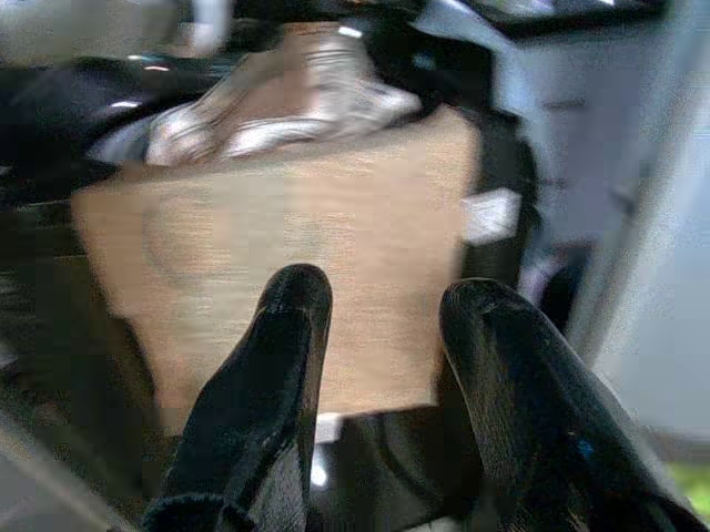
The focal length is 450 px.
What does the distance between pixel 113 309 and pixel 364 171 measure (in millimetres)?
257

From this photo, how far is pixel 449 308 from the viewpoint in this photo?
96 mm

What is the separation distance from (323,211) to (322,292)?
22.9 cm

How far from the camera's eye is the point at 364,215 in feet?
1.045

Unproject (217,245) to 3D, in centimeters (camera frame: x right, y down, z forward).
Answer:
(-10.2, -1.1, 33.6)

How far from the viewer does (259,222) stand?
0.324m

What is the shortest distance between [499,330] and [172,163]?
33.7cm

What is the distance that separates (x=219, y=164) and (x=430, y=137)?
15.4cm

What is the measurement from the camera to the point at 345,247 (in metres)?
0.330

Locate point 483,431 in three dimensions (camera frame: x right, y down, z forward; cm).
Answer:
(2.2, 3.0, 7.8)

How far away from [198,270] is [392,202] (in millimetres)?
160

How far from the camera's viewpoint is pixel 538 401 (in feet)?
0.204

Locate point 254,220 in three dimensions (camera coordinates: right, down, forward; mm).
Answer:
(-72, -29, 324)

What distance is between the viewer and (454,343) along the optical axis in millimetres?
91

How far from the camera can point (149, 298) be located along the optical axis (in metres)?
0.370

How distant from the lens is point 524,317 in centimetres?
7.8

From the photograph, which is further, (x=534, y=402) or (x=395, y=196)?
(x=395, y=196)

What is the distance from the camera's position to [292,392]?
6.2 centimetres

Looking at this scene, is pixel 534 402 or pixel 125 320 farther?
pixel 125 320

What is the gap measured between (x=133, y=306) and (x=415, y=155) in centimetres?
26.2
